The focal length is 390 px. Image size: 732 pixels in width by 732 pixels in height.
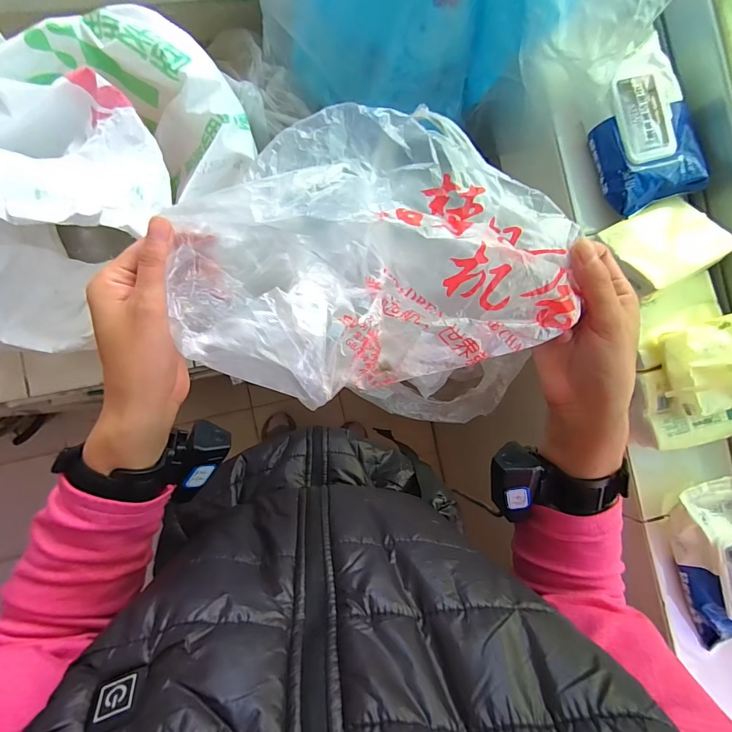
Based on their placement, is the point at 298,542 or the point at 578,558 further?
the point at 578,558

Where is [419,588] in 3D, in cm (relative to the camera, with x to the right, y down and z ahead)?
(2.9, 12.2, 21.5)

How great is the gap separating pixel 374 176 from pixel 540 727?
28.9cm

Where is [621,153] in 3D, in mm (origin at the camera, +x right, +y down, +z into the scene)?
(273, -226, 425)

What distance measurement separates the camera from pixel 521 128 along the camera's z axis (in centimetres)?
49.7

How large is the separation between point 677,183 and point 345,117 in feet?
1.298

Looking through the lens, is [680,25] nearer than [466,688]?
No

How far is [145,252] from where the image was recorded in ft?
0.813

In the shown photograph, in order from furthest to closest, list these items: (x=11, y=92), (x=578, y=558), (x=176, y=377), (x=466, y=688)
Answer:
1. (x=11, y=92)
2. (x=578, y=558)
3. (x=176, y=377)
4. (x=466, y=688)

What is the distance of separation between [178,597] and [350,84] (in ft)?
1.724

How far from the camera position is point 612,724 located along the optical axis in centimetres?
15.3

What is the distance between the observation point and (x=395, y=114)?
24.2cm

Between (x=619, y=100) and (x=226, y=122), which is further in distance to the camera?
(x=619, y=100)

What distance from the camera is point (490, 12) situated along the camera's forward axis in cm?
36.2

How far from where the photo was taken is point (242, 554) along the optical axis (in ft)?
0.807

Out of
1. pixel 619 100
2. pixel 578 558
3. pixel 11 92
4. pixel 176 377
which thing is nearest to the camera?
pixel 176 377

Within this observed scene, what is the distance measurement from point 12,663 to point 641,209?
2.180ft

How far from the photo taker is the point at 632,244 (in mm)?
424

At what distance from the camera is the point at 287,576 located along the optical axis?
9.02 inches

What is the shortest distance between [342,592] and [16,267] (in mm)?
451

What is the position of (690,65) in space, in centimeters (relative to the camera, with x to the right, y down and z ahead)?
(36.9, -34.2, 45.5)

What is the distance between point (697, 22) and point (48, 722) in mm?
774

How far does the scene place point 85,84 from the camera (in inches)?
15.17
